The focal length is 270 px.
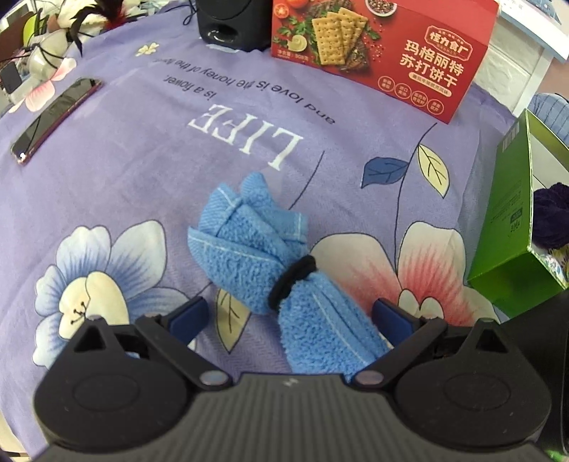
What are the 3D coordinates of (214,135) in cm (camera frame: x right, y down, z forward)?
(-6.5, -8.3, 20.3)

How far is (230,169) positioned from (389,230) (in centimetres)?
12.2

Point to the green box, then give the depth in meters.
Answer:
(511,227), 0.138 meters

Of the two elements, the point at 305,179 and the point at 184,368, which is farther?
the point at 305,179

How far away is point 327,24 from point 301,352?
297 millimetres

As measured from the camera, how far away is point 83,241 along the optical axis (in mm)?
151

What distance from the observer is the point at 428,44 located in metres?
0.18

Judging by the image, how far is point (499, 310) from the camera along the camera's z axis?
6.25 inches

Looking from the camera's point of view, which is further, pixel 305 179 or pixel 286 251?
pixel 305 179

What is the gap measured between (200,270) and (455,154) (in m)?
0.25

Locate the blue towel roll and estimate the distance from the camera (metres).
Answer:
(270, 267), 0.120 metres

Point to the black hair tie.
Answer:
[291,281]

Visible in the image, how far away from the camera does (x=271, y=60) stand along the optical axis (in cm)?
26.2

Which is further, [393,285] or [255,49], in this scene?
[255,49]

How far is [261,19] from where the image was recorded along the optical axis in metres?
0.24

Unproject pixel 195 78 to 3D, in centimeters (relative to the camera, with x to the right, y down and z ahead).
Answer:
(-10.8, -17.3, 24.2)

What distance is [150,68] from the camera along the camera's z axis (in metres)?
0.25

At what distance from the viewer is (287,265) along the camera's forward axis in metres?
0.12

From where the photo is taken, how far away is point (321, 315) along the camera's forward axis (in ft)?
0.36

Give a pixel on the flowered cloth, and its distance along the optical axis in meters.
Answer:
(142,160), 0.188 meters

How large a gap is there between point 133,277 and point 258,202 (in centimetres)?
9.4
